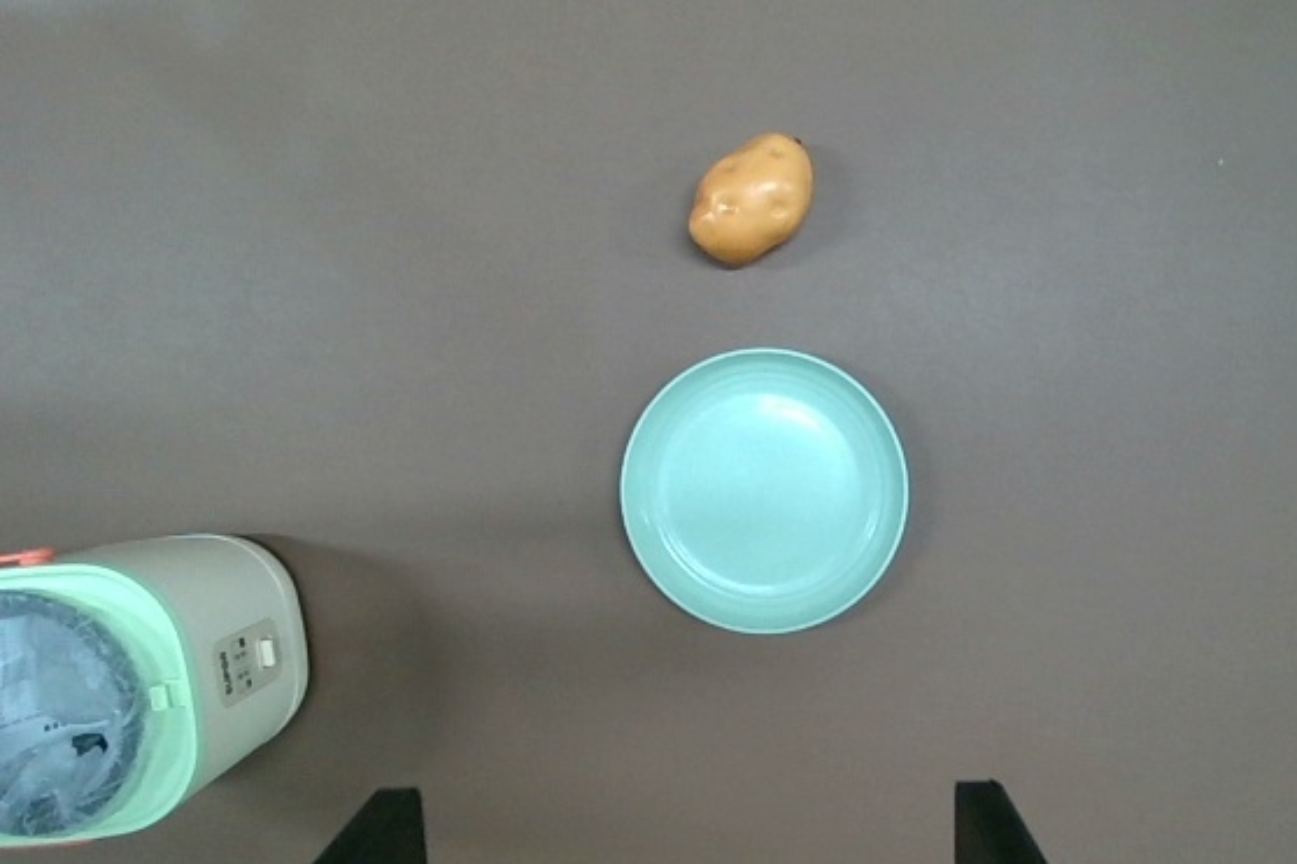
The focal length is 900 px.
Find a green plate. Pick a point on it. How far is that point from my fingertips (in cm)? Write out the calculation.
Where the fingertips would meet: at (699, 776), depth: about 15.5 cm
Green plate: at (764, 487), depth: about 63.3 cm
Ahead = object depth - fingertip depth = 63.3 - 15.5 = 47.8 cm
Right of the fingertips: about 1.6 cm
Down from the fingertips: about -3.9 cm
Distance = sqrt(ahead^2 + right^2 + down^2) = sqrt(47.8^2 + 1.6^2 + (-3.9)^2) = 48.0 cm
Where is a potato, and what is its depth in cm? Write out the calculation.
Location: (755, 201)
Edge pixels: (691, 239), (810, 163)
Span in the image = sqrt((810 - 691)^2 + (239 - 163)^2) = 141 px
True span: about 9.2 cm
Depth = focal length * true span / span in the image = 900 * 9.2 / 141 = 58.7 cm
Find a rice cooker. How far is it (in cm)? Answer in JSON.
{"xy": [131, 685], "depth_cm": 49.6}
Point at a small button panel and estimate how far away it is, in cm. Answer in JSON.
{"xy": [245, 655], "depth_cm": 57.1}
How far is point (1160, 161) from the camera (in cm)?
61.3
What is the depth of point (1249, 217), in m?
0.613
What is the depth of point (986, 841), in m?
0.118
